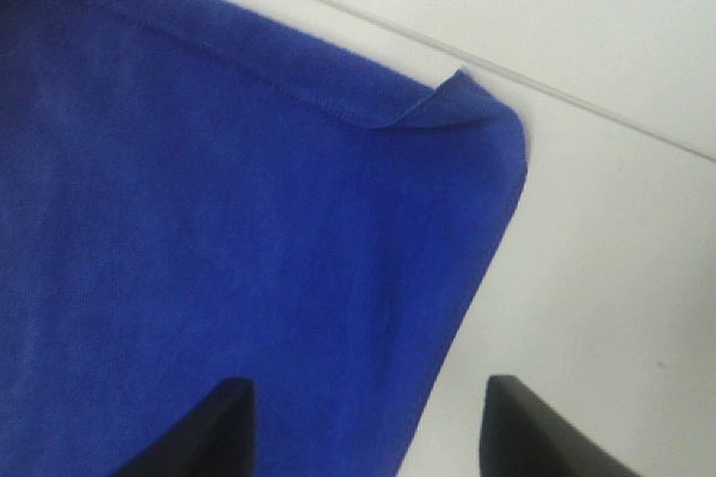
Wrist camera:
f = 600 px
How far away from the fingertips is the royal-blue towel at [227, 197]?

185 millimeters

